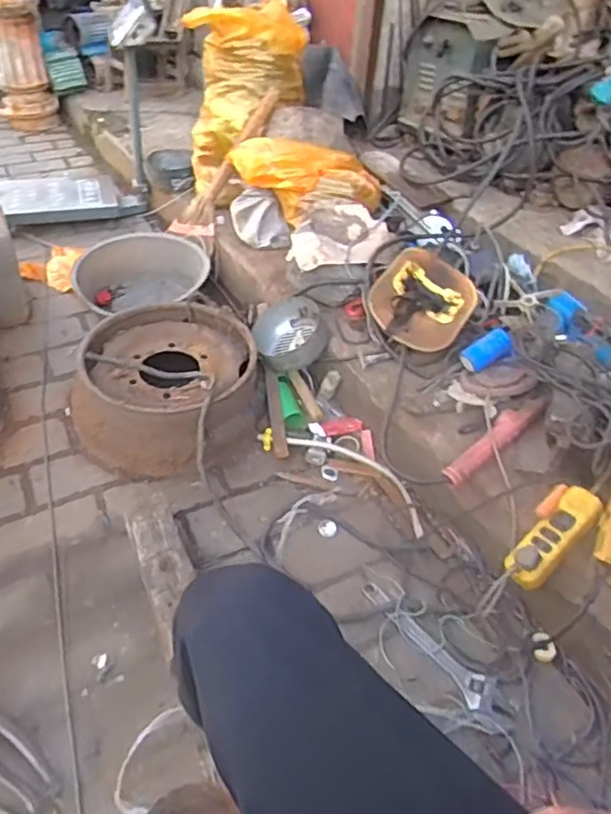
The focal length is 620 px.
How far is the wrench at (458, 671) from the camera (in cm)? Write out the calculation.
Opposite edges: (395, 599), (499, 717)
True size parallel to the image plane ≈ 25.4 cm
Apparent size = √((499 - 395)² + (717 - 599)²) = 157 px
Depth = focal length × true size / apparent size = 620 × 25.4 / 157 = 100.3 cm
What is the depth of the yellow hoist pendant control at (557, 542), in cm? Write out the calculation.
Opposite edges: (589, 490), (512, 580)
True size parallel to the image plane ≈ 19.2 cm
Apparent size = √((589 - 512)² + (580 - 490)²) = 118 px
Depth = focal length × true size / apparent size = 620 × 19.2 / 118 = 100.9 cm
